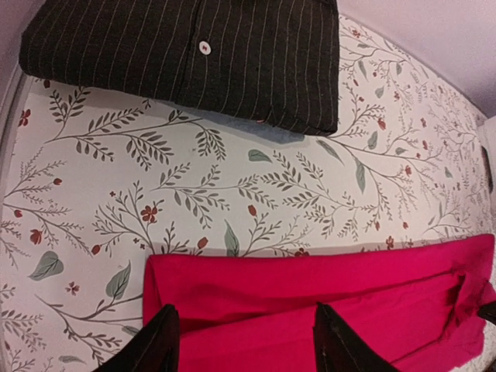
Input: To center the dark charcoal polo on the gripper's axis, what sideways and vertical motion is required? Measure in centimeters. No need to be exact.
Output: Right by 2 cm and up by 9 cm
Input: Determine the lateral and vertical displacement of the end effector required to align it with the pink fabric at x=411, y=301 in the gripper's frame. Measure in centimeters. No need to be exact.
Output: Right by 21 cm and down by 17 cm
Input: how far is the white button away from the gripper tips
Measure in centimeters. No need to be exact.
Output: 18 cm
